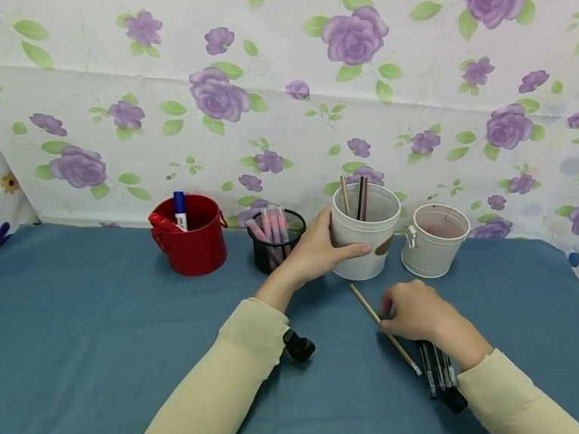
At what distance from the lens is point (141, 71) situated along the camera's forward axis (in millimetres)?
543

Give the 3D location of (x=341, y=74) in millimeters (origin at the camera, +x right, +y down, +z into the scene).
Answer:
(75, -227, 530)

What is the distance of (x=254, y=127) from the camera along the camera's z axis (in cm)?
59.5

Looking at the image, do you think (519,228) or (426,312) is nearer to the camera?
(426,312)

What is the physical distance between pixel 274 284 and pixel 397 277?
255mm

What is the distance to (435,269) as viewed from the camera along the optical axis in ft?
2.07

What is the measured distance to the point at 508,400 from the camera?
0.34 meters

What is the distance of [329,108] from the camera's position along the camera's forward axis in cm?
56.5

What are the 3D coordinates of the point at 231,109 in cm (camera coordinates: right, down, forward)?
(-8.4, -17.8, 57.7)

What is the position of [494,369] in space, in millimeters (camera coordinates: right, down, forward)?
(212, 177, 358)

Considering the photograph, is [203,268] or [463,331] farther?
[203,268]

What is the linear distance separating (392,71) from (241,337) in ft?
1.46

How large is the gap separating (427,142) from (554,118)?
21.4 centimetres

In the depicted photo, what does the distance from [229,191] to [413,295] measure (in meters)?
0.37

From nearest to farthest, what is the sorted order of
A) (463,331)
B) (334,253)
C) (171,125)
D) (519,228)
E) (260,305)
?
(463,331)
(260,305)
(334,253)
(171,125)
(519,228)

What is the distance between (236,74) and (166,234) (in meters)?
0.27

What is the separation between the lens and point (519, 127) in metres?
0.56

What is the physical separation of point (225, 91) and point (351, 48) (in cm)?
19.3

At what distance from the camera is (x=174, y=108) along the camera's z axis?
57.9cm

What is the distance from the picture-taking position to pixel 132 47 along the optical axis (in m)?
0.52

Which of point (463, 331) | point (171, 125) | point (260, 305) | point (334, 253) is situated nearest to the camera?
point (463, 331)

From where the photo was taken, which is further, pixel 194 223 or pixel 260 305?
pixel 194 223

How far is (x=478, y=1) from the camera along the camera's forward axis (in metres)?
0.45
